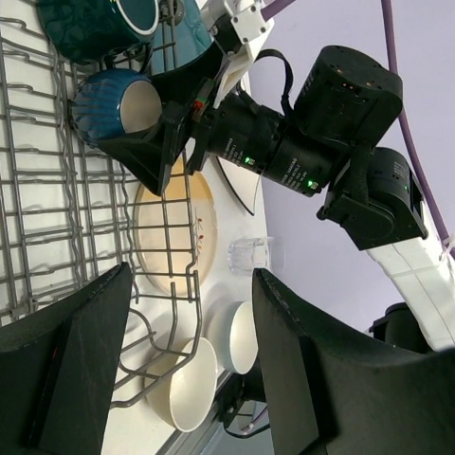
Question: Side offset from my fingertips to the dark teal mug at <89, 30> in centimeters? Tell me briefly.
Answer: 10.9 cm left, approximately.

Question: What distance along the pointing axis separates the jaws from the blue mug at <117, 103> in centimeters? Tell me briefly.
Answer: Roughly 22.6 cm.

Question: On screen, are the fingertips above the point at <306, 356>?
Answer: Yes.

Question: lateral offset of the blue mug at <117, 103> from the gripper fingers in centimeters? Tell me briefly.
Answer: Something like 7.9 cm left.

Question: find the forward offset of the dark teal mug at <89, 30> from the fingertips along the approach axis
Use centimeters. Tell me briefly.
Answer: 29.0 cm more.

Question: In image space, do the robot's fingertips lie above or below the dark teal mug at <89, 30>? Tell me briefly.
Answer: In the photo, the robot's fingertips are below the dark teal mug at <89, 30>.

